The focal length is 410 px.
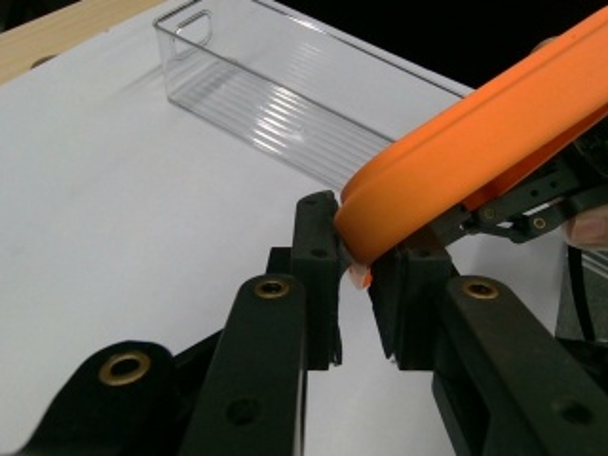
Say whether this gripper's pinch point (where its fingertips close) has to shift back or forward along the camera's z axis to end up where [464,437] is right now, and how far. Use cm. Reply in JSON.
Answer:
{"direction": "back", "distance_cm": 4.6}

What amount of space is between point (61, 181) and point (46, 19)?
254mm

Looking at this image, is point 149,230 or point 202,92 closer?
point 149,230

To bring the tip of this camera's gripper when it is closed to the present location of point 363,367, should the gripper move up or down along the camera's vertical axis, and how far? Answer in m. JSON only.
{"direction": "down", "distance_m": 0.090}

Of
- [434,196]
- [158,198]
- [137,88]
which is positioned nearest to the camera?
[434,196]

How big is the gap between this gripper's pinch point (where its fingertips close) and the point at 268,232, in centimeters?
21.4

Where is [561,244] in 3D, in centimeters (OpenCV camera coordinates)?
(23.4, 1.5, 36.0)

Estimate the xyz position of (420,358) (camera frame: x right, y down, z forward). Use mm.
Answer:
(25, 27, 85)

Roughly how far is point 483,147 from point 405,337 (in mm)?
42

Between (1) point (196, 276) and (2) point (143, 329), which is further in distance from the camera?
(1) point (196, 276)

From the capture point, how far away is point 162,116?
0.378 m

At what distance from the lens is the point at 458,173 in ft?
0.268

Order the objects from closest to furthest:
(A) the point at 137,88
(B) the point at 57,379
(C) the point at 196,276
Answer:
(B) the point at 57,379, (C) the point at 196,276, (A) the point at 137,88

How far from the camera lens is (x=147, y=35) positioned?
446mm

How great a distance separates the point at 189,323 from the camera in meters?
0.270

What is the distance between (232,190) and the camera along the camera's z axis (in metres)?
0.339

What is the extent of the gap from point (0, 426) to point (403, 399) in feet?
0.739

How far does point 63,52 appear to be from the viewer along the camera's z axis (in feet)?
1.342

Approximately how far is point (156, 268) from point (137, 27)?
0.304m

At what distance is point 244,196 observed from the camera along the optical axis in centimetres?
33.8

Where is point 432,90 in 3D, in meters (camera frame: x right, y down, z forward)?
(0.148, -0.158, 0.465)

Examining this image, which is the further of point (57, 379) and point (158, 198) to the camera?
point (158, 198)

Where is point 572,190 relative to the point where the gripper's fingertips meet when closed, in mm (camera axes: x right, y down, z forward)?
(107, -19, 71)

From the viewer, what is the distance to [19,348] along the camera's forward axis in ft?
0.812

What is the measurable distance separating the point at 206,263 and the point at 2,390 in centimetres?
13.1

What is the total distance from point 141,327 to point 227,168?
0.487ft

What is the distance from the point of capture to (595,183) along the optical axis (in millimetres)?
175
